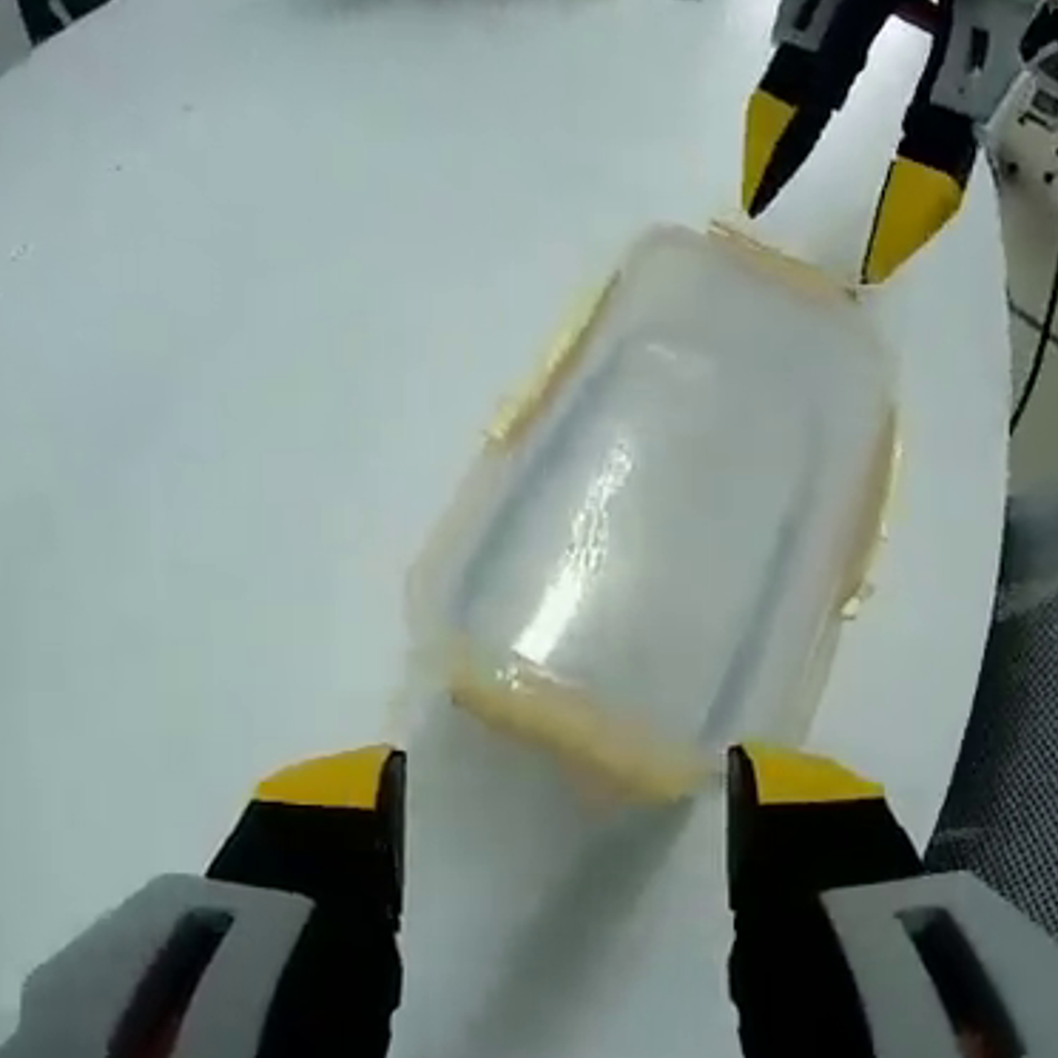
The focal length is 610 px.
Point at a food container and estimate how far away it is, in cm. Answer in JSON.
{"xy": [632, 584], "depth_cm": 22.0}
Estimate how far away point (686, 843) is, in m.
0.180
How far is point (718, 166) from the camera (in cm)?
34.7
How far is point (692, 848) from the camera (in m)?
0.179
